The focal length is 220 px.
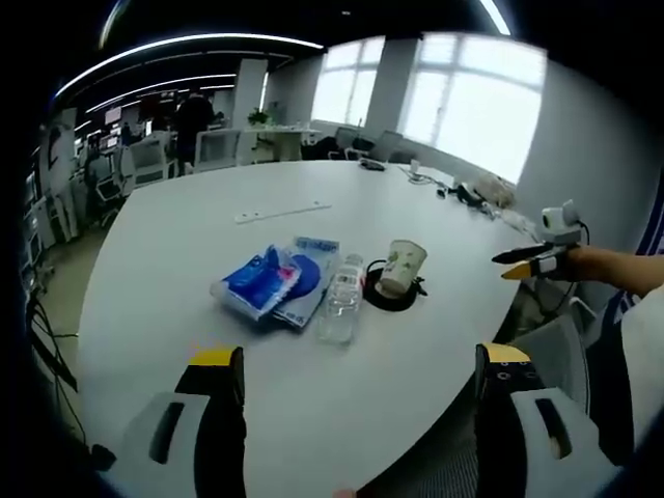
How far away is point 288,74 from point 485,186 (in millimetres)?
5643

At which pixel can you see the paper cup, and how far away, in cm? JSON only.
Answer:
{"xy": [400, 268], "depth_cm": 36.8}

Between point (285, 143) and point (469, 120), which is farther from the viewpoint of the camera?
point (285, 143)

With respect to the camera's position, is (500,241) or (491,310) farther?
(500,241)

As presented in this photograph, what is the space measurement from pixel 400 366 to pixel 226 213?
22.09 inches

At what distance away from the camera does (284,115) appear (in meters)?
4.59

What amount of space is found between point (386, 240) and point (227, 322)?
0.41 meters

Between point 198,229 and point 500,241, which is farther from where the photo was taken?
point 500,241

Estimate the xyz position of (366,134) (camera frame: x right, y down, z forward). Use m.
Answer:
(0.205, -1.851, 2.995)

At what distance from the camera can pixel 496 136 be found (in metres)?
1.70

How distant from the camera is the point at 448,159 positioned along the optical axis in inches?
87.41

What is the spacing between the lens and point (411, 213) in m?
0.75

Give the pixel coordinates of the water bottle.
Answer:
(340, 301)

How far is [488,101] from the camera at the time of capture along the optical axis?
5.271 feet

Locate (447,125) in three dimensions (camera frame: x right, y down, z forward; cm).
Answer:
(111.4, -154.1, 208.9)

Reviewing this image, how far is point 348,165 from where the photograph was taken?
1220 mm

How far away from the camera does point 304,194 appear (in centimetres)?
71.9

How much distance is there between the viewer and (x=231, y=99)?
3823 millimetres

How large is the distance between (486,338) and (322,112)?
4610 mm
